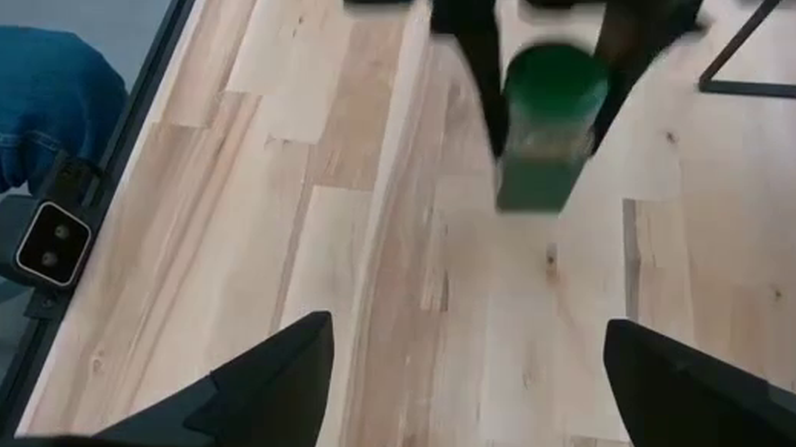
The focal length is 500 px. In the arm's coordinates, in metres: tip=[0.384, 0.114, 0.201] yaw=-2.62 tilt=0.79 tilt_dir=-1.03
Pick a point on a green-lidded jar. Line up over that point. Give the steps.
Green-lidded jar: pixel (557, 74)
Spot straight below the gripper: (450, 428)
Gap right in the image ≈ 0.046 m
Gap up in the image ≈ 0.134 m
Image right, in the arm's axes = (cos(yaw), sin(yaw)) = (cos(-2.62), sin(-2.62)) = (-0.867, -0.498)
Image up, in the arm's axes = (-sin(yaw), cos(yaw)) = (0.498, -0.867)
Move = gap right × image right + gap up × image up = 0.046 × (-0.867, -0.498) + 0.134 × (0.498, -0.867) = (0.027, -0.139) m
New position = tip + move = (0.384, 0.114) + (0.027, -0.139) = (0.411, -0.025) m
Distance to move = √(0.027² + (-0.139)²) = 0.142 m
Lined up before the move (within 0.02 m)? 0.142 ≥ 0.02, so no
